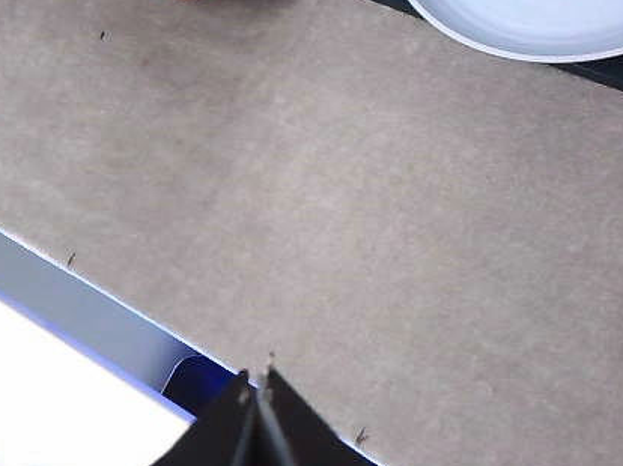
Input: Checking: how far is the spot at pixel (268, 121) from my camera right now? (in m) Return JSON.
Output: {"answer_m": 0.417}
Input: Give the depth of the spot at pixel (521, 296) relative to the camera. (in m) Return JSON.
Output: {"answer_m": 0.354}
Input: What's the z-distance of the spot at pixel (334, 118) from the camera? (in m) Return JSON.
Output: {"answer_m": 0.405}
Input: Would you say the spot at pixel (325, 38) sits under 0.6 m away from the camera? Return JSON.
Output: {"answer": true}
Input: What distance separates the spot at pixel (268, 121) from the spot at pixel (521, 296)? (in m) Return JSON.
Output: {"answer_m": 0.178}
Input: What's the distance to the spot at pixel (42, 325) from the camera position? (in m) Return JSON.
Output: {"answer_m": 0.427}
Input: What is the depth value of the spot at pixel (134, 230)? (in m) Return JSON.
Output: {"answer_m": 0.426}
Input: What's the z-distance of the spot at pixel (113, 409) from the camera? (in m) Return JSON.
Output: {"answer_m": 0.406}
